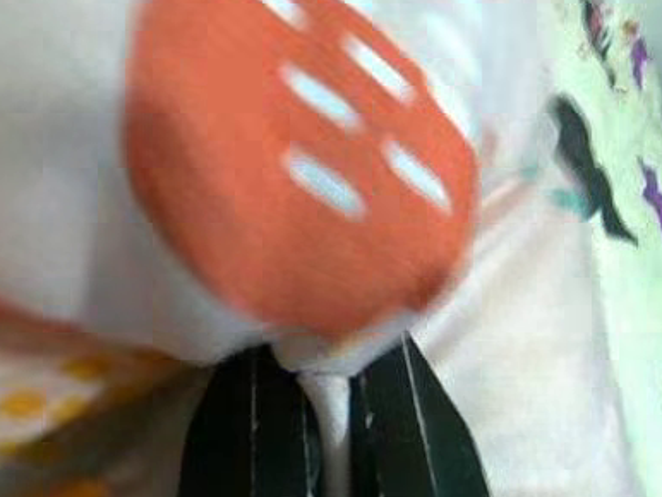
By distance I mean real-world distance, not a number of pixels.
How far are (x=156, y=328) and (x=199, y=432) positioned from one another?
0.040ft

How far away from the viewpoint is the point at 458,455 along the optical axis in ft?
0.262

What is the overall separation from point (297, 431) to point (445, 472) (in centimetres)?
1.7

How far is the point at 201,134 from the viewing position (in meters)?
0.062

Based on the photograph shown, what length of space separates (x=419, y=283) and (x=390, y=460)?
0.019 meters

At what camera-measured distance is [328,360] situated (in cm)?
7.7

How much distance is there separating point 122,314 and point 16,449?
0.073 feet

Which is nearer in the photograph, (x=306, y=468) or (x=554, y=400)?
(x=306, y=468)

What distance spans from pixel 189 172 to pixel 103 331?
0.023 meters

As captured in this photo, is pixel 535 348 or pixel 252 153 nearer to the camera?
pixel 252 153

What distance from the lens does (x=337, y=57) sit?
0.236 ft

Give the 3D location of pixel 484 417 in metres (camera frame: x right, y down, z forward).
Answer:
(0.024, 0.027, 0.115)

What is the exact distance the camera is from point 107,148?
6.2cm

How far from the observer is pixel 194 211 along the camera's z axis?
65 millimetres

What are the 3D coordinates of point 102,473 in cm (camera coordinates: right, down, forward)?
(-2.7, 2.6, 8.1)

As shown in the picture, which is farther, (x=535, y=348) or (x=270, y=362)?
(x=535, y=348)

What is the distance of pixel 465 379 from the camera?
0.117m

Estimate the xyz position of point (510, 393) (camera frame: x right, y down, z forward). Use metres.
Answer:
(0.030, 0.024, 0.122)

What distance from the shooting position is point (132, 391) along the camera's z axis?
80 mm

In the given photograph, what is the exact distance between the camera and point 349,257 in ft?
0.234
